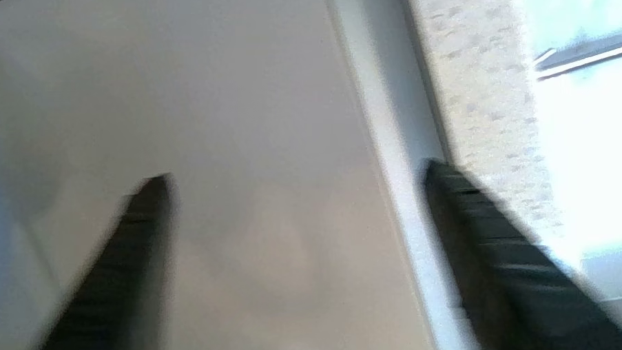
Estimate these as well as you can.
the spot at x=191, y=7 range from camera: 23.4 centimeters.
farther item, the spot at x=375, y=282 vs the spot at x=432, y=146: The spot at x=375, y=282.
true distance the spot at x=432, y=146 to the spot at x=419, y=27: 5.5 centimeters.
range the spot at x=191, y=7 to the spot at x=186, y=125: 6.2 centimeters.
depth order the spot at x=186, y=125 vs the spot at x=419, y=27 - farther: The spot at x=186, y=125.
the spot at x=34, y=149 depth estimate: 26.8 centimeters.
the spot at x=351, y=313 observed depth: 27.1 centimeters.
